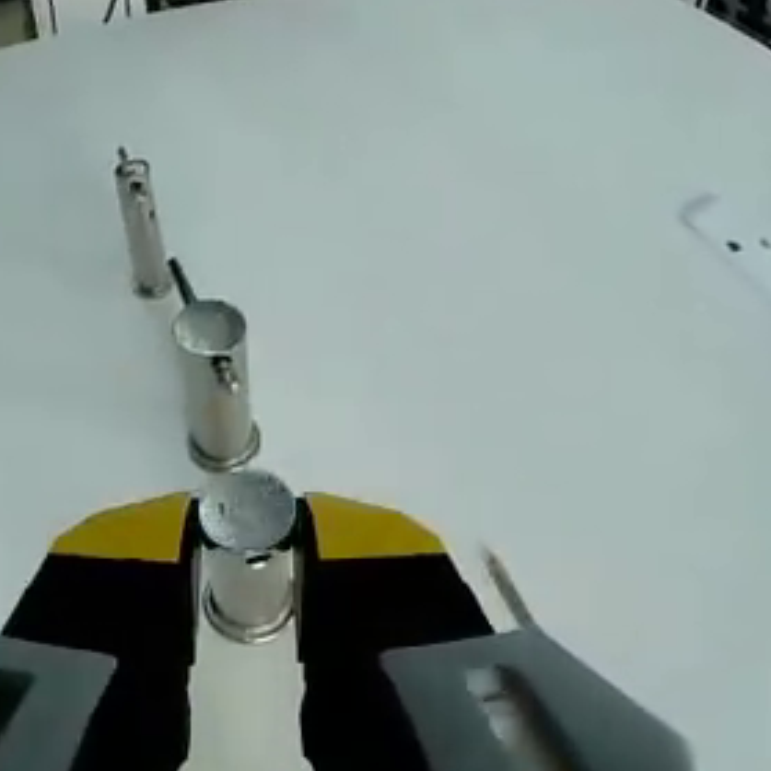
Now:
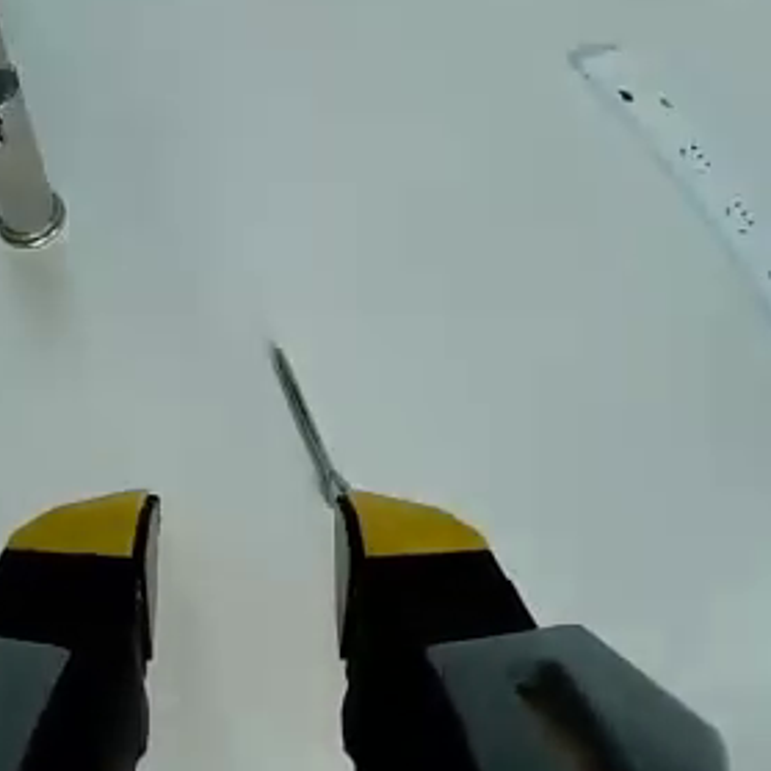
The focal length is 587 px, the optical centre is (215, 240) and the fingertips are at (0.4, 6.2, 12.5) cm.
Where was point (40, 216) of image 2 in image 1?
[240, 441]
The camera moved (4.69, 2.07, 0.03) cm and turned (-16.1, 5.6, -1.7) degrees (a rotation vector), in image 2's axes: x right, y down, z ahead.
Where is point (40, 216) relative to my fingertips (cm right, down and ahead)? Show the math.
Match in image 1: (240, 441)
Lens distortion: small
Without the rotation = (240, 441) rotated by (16.1, -5.6, 1.7) degrees = (179, 269)
Parallax in x = 179 - 40 = 139 px
Pixels from centre = 179 - 215 = -36 px
Depth = (focal length * move right - pixels from centre * move ahead) / parallax = (587 * 4.69 - (-36) * 0.03) / 139 = (2753.03 - (-1.08)) / 139 = 2754.11 / 139 = 19.8 cm
Right of the camera ~ -6.1 cm
Down from the camera ~ -0.8 cm
Offset = (right, down, depth) - fingertips = (-6.1, -0.8, 19.8) - (0.4, 6.2, 12.5) = (-6.5, -7.0, 7.3) cm
Between the fingers? no
